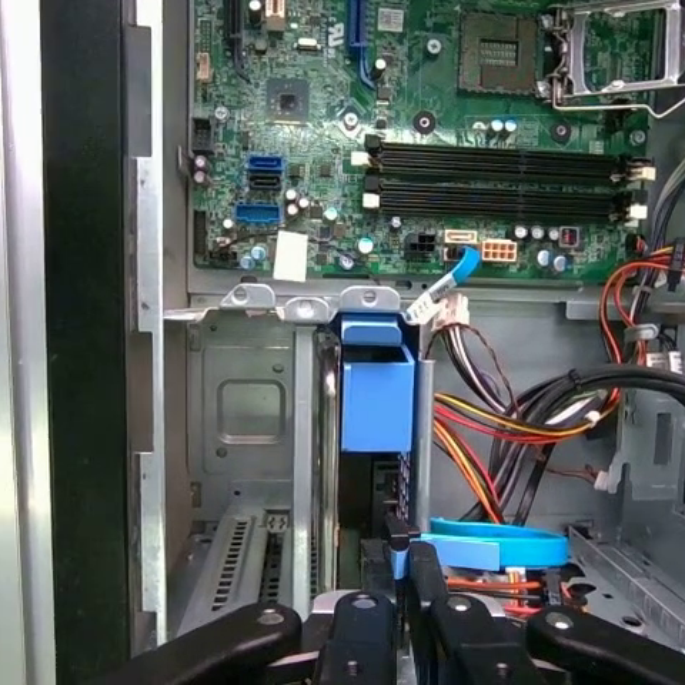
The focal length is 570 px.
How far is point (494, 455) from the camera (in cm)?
27.7
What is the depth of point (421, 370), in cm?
17.5
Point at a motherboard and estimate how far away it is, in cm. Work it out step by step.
Pixel: (390, 132)
Edges: (192, 133), (646, 142)
Size in pixels = sqrt((646 - 192)**2 + (142 - 133)**2) = 454 px
Actual size ~ 24.4 cm
Depth = focal length * actual size / size in pixels = 570 * 24.4 / 454 = 30.6 cm
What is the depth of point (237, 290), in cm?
15.9
